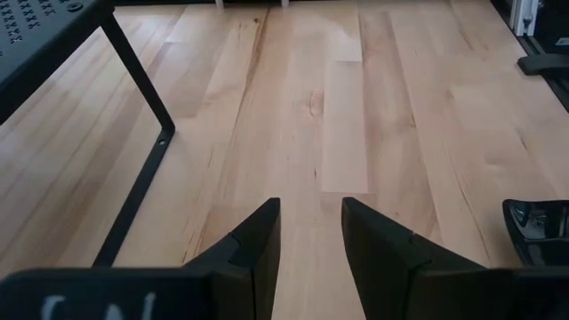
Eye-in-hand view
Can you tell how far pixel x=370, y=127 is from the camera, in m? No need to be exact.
It's about 0.29 meters away.

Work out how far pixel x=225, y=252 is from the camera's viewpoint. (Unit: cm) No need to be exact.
Its depth is about 6 centimeters.

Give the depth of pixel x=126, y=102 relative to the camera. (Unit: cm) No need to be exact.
About 34 centimeters.

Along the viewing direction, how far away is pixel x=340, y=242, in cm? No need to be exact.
About 22 centimeters from the camera.

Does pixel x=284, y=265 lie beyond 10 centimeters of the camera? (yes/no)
Yes

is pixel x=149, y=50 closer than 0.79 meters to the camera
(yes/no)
Yes

